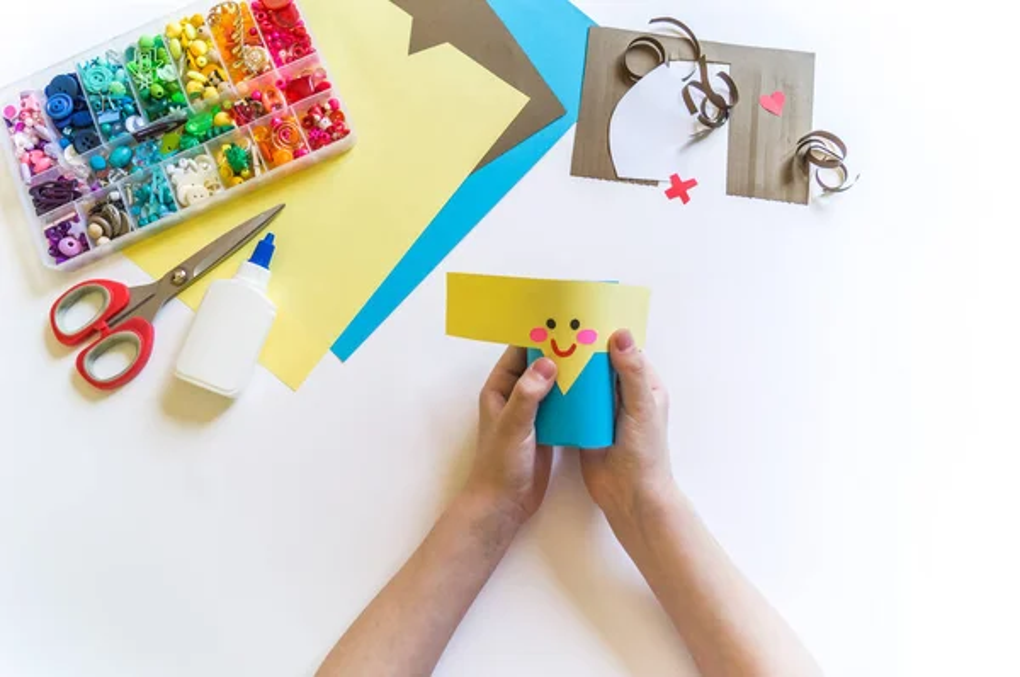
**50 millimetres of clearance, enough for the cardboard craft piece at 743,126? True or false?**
False.

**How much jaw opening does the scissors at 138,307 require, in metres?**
I'd put it at 0.059 metres.

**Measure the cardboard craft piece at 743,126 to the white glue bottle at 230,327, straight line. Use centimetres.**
The distance is about 39.1 centimetres.

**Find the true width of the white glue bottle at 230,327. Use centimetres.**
4.9 centimetres wide.

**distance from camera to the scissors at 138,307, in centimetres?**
I'd estimate 66.5 centimetres.

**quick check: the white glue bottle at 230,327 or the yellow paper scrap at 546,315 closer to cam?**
The yellow paper scrap, I think.

